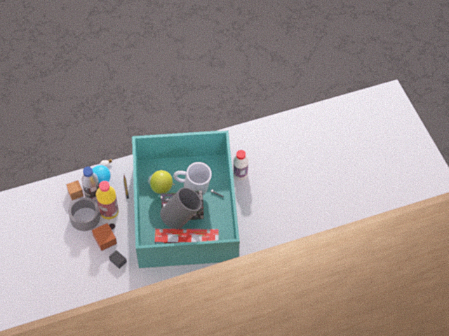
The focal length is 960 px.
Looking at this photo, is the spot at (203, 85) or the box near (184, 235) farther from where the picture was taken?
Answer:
The spot at (203, 85)
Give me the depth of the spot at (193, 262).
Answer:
2.86 metres
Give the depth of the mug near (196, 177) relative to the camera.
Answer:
2.98 metres
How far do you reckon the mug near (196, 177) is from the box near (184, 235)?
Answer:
0.20 metres
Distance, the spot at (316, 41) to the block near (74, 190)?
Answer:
1.80 metres
